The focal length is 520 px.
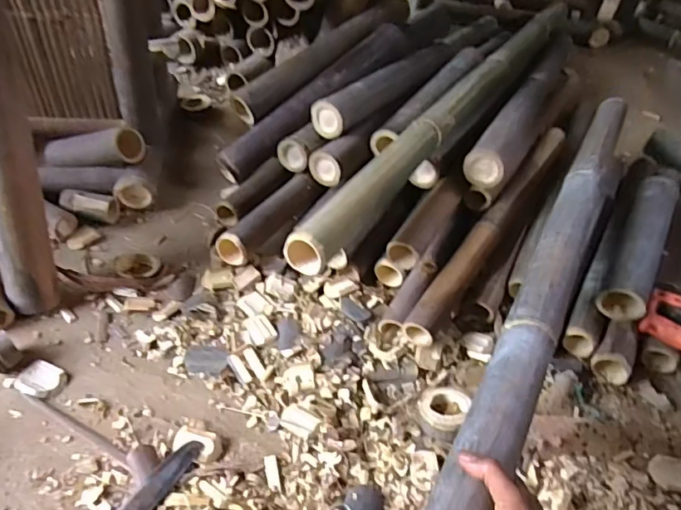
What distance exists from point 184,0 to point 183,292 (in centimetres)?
82.1

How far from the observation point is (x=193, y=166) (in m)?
1.12

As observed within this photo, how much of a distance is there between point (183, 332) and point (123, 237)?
0.840 feet

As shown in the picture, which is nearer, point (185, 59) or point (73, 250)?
point (73, 250)

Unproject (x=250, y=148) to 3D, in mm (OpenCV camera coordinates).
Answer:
(-189, -223, 1080)

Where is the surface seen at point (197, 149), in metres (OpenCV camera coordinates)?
(-0.324, -0.238, 1.165)

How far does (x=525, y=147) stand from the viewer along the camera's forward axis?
1.11m

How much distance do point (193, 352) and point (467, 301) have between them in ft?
1.52

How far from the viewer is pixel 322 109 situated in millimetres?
1013

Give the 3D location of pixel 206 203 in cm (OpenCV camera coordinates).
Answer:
(-27.4, -10.5, 105.5)

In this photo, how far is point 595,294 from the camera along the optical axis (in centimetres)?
89.3

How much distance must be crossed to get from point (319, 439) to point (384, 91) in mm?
694

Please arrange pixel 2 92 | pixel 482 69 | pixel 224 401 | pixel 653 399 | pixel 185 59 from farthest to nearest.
pixel 185 59, pixel 482 69, pixel 653 399, pixel 224 401, pixel 2 92

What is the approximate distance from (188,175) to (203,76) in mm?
427

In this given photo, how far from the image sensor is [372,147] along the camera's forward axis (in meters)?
1.02

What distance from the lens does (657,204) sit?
38.86 inches

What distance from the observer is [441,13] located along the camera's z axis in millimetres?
1307

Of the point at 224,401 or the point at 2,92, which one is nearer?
the point at 2,92

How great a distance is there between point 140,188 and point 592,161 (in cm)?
86.3

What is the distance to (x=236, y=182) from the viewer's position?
41.87 inches

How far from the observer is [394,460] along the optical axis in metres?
0.70

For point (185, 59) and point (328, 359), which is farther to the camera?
point (185, 59)

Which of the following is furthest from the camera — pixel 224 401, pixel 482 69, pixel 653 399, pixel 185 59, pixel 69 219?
pixel 185 59
